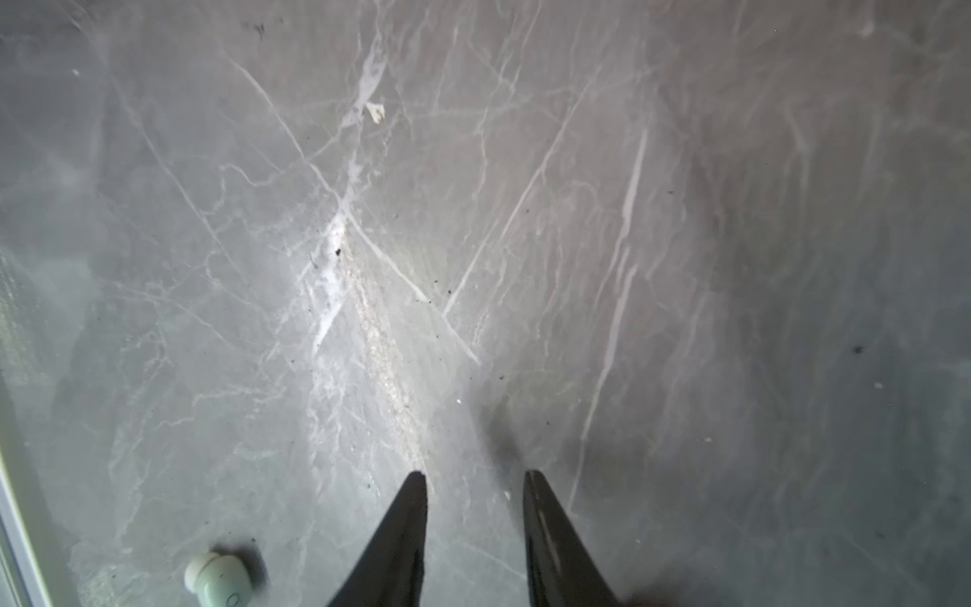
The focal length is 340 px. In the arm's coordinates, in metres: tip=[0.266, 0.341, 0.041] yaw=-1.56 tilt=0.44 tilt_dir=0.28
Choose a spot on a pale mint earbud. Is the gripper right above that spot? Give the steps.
Pale mint earbud: pixel (217, 578)
Going straight down, the gripper lands at: (480, 438)
Error right in the picture ≈ -0.099 m
Error up in the picture ≈ -0.051 m
Picture right, in the arm's axes = (cos(yaw), sin(yaw)) = (cos(-1.56), sin(-1.56)) = (0.011, -1.000)
Picture up, in the arm's axes = (-sin(yaw), cos(yaw)) = (1.000, 0.011)
Move = error right × picture right + error up × picture up = -0.099 × (0.011, -1.000) + (-0.051) × (1.000, 0.011) = (-0.052, 0.098) m
Target = tip + move = (0.266, 0.341) + (-0.052, 0.098) = (0.214, 0.439) m
Length of the move = √((-0.052)² + 0.098²) = 0.111 m
Lined up (within 0.02 m)? 0.111 ≥ 0.02, so no
